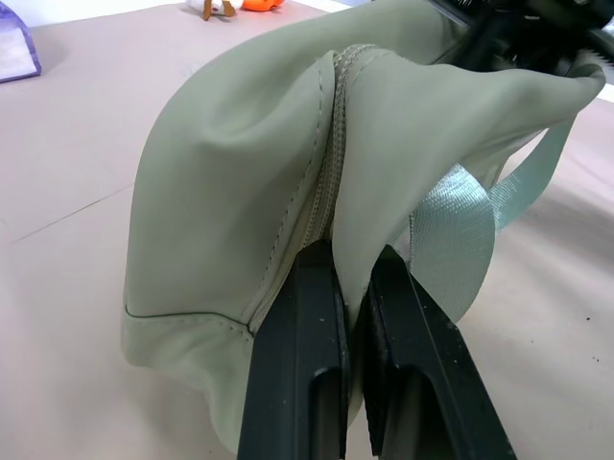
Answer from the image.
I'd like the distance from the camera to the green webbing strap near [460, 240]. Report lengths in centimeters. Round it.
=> Approximately 11 cm.
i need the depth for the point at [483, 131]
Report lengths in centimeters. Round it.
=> Approximately 7 cm.
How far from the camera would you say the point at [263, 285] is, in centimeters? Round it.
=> Approximately 10 cm.
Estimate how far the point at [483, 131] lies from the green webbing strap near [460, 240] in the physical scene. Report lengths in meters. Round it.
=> Approximately 0.04 m.
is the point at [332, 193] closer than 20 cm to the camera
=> Yes.
